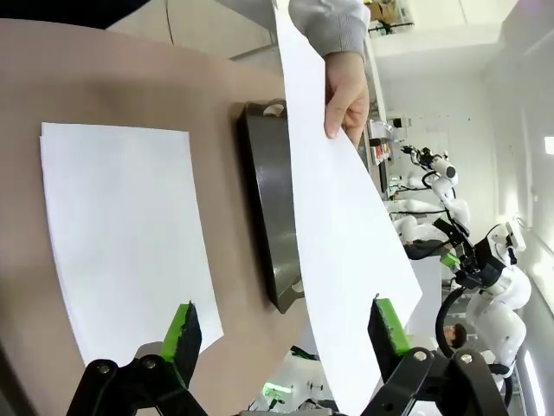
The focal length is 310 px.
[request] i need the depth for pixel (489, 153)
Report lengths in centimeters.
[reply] 390.5
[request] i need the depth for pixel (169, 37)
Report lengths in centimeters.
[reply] 159.4
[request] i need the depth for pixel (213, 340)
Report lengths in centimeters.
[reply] 42.1
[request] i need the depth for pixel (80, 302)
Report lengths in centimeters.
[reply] 24.6
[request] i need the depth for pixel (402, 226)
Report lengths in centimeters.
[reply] 220.5
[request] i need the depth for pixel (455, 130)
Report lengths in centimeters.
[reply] 410.1
